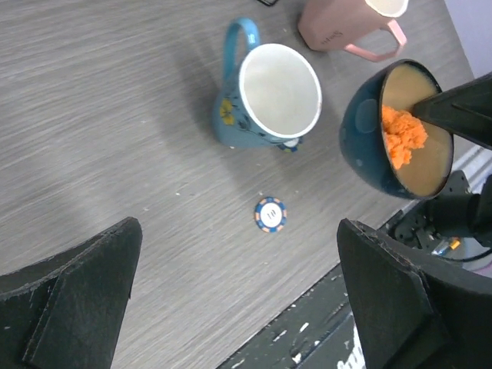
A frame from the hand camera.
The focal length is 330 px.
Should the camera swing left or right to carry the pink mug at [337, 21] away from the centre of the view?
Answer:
left
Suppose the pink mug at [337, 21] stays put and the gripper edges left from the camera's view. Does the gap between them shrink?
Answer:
no
